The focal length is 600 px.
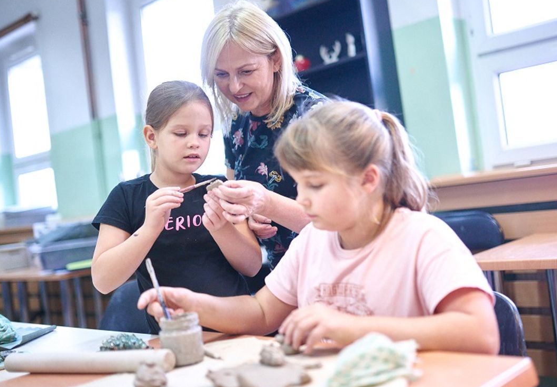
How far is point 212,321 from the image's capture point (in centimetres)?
127

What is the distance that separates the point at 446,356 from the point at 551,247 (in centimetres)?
143

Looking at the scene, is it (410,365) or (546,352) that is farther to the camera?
(546,352)

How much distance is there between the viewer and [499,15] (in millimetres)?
3144

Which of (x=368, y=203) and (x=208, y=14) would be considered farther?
(x=208, y=14)

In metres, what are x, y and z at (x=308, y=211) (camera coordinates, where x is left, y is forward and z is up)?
(-0.05, 1.08, -0.03)

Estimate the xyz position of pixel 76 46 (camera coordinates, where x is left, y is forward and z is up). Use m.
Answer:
(1.79, 5.30, 1.30)

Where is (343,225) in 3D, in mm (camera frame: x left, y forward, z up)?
(-118, 1086, -58)

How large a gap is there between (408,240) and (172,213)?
0.79 m

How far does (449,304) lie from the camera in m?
0.97

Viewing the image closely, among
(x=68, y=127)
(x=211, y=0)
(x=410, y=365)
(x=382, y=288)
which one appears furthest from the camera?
(x=68, y=127)

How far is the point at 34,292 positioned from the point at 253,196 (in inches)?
174

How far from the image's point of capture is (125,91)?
5.13 meters

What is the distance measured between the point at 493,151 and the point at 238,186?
7.00 ft

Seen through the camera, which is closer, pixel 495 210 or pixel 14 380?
pixel 14 380

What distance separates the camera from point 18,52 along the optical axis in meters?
6.27

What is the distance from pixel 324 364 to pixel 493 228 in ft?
6.63

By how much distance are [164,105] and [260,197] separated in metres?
0.41

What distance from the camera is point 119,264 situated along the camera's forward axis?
4.87ft

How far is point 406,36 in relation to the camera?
330cm

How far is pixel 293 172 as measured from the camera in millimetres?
1099

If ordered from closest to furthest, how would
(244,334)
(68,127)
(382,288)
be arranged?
1. (382,288)
2. (244,334)
3. (68,127)

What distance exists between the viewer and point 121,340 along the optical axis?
4.15 ft
